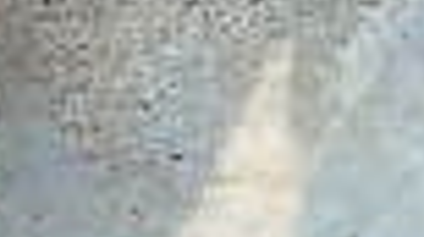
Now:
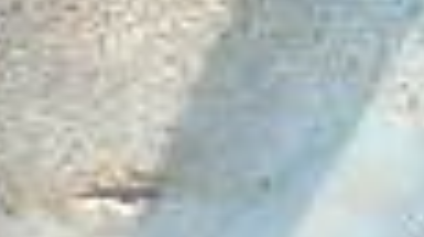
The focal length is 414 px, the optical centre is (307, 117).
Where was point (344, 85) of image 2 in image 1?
out of view
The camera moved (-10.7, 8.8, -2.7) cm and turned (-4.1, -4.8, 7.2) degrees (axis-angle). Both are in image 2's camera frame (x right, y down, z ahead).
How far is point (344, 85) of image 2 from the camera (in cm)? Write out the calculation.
Same point in image 1: out of view, so can't triangulate
Estimated depth ≈ 16.6 cm
